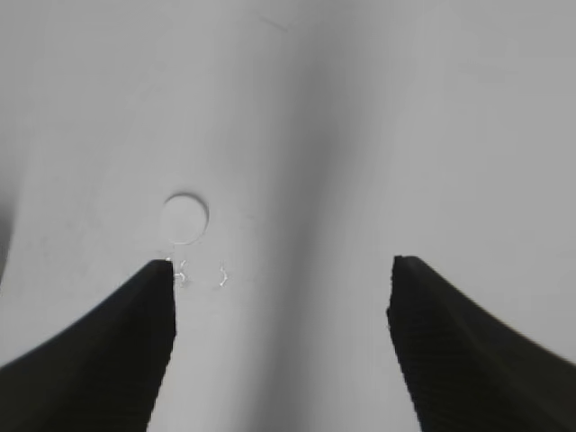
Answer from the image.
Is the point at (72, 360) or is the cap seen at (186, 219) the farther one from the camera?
Farther: the cap seen at (186, 219)

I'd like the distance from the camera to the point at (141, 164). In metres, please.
I'd say 0.352m.

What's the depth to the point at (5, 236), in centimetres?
34.6cm.

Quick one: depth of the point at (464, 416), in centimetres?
7.9cm.

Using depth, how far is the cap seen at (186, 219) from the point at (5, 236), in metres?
About 0.138m.

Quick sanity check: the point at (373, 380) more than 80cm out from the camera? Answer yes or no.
no

